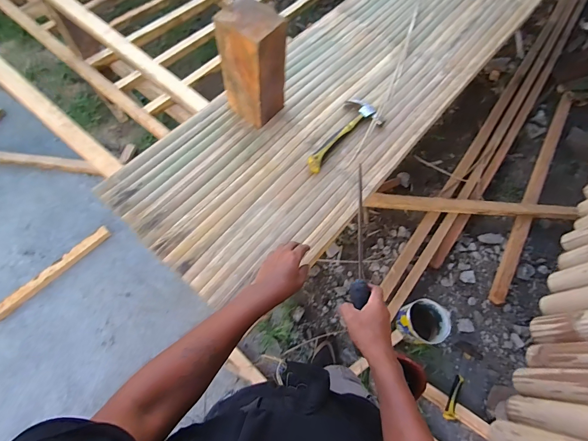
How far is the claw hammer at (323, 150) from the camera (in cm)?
82.0
